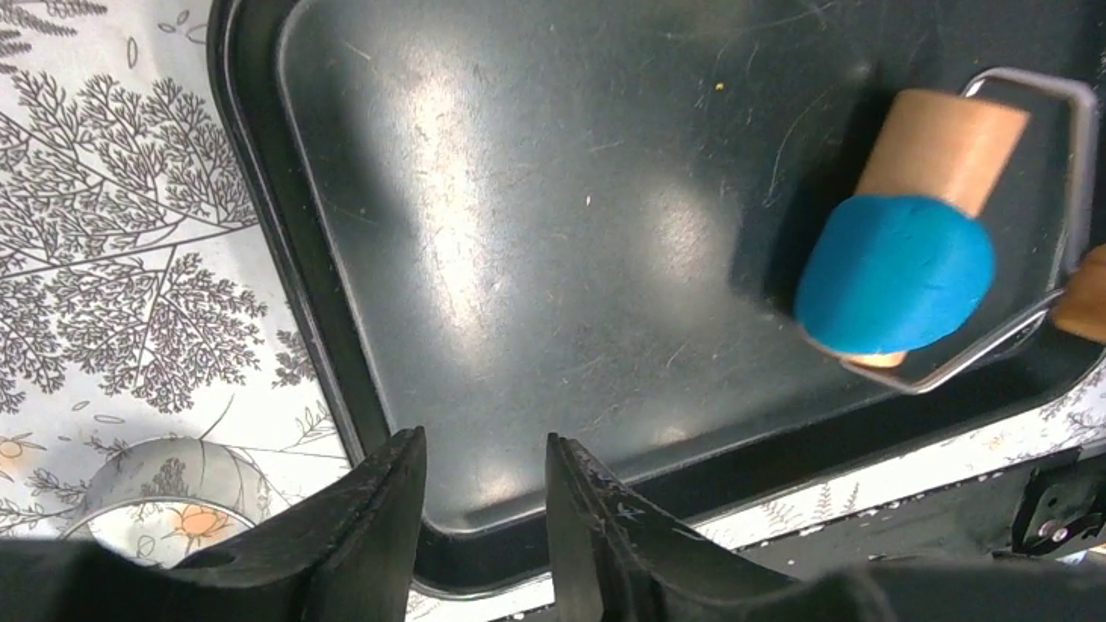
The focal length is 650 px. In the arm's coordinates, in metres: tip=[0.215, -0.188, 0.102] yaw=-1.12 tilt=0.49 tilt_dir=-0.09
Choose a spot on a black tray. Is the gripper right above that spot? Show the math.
Black tray: pixel (549, 173)
Where the gripper would land: (412, 310)
Gap right in the image ~ 0.049 m
Gap up in the image ~ 0.045 m
Image right, in the arm's axes = (cos(yaw), sin(yaw)) = (cos(-1.12), sin(-1.12)) = (0.436, -0.900)
Image up, in the arm's axes = (-sin(yaw), cos(yaw)) = (0.900, 0.436)
Move = gap right * image right + gap up * image up = 0.049 * (0.436, -0.900) + 0.045 * (0.900, 0.436) = (0.062, -0.024) m
New position = tip + move = (0.215, -0.188) + (0.062, -0.024) = (0.277, -0.212) m
Distance to move = sqrt(0.062**2 + (-0.024)**2) = 0.066 m
Lined up (within 0.02 m)? 0.066 >= 0.02, so no
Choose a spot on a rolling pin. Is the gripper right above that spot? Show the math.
Rolling pin: pixel (897, 276)
Where the gripper would land: (412, 310)
Gap right in the image ~ 0.159 m
Gap up in the image ~ 0.015 m
Image right, in the arm's axes = (cos(yaw), sin(yaw)) = (cos(-1.12), sin(-1.12)) = (0.436, -0.900)
Image up, in the arm's axes = (-sin(yaw), cos(yaw)) = (0.900, 0.436)
Move = gap right * image right + gap up * image up = 0.159 * (0.436, -0.900) + 0.015 * (0.900, 0.436) = (0.083, -0.137) m
New position = tip + move = (0.215, -0.188) + (0.083, -0.137) = (0.298, -0.325) m
Distance to move = sqrt(0.083**2 + (-0.137)**2) = 0.160 m
Lined up (within 0.02 m)? 0.160 >= 0.02, so no
